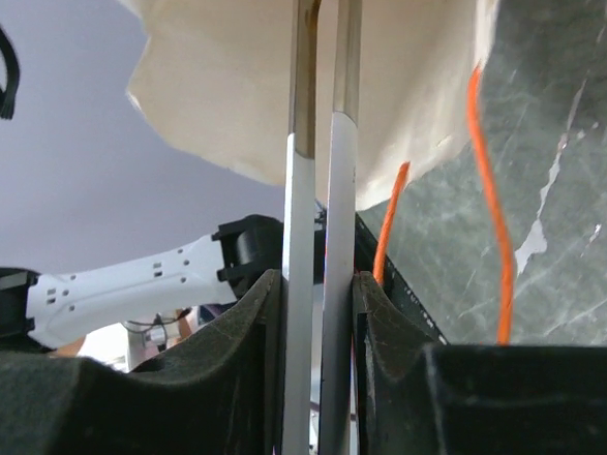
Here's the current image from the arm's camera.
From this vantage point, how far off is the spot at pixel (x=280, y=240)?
19.1in
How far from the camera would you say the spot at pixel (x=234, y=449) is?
2.9in
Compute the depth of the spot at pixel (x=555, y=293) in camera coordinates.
9.1in
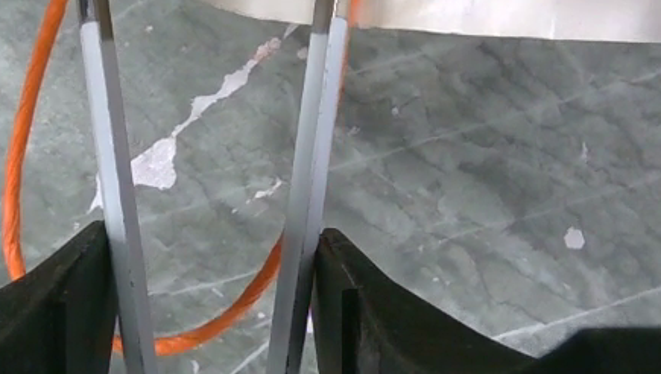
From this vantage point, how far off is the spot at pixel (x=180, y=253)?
9.2in
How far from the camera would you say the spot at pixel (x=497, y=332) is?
9.6in
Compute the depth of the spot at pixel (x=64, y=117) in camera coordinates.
8.6in
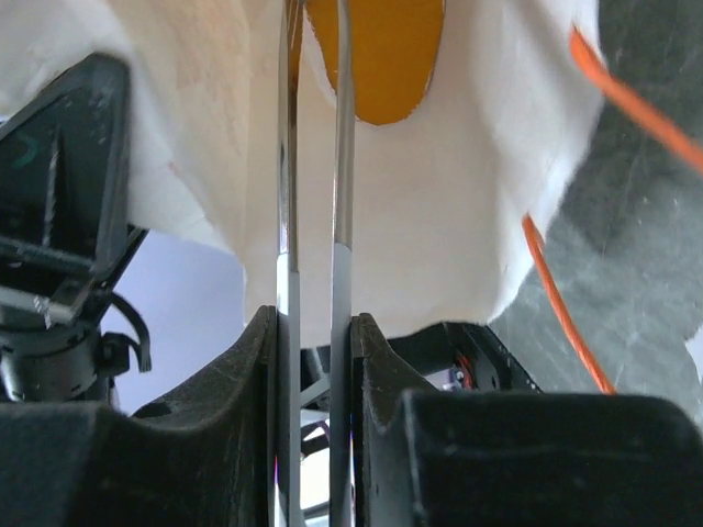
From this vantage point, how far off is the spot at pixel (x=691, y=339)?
6.6in
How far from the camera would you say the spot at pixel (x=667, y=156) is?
6.1in
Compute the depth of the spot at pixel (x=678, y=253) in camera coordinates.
6.4in
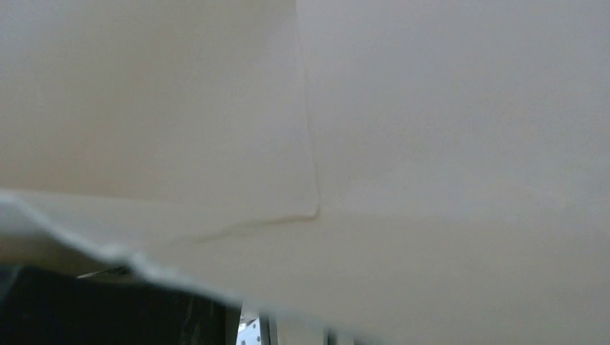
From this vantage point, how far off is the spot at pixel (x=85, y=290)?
1.6in
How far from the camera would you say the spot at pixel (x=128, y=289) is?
1.8in
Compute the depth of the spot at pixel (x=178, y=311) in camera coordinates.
2.4in
